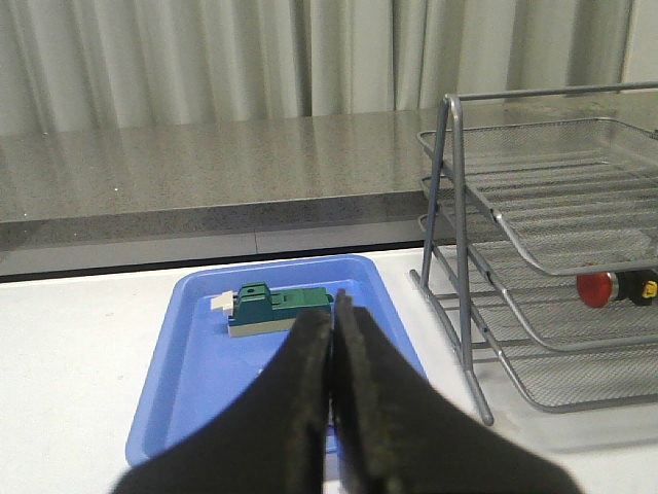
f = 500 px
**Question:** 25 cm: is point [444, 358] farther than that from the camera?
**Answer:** yep

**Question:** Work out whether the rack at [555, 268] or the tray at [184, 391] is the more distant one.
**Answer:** tray

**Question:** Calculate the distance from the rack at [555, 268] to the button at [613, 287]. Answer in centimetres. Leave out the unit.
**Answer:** 6.7

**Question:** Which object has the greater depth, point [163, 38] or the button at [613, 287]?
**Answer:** point [163, 38]

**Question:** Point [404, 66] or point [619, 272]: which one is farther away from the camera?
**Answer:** point [404, 66]

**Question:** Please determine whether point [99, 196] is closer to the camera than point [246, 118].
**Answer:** yep

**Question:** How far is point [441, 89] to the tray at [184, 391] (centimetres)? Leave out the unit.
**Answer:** 105.6

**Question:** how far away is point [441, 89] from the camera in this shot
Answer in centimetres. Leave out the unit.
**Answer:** 131.6

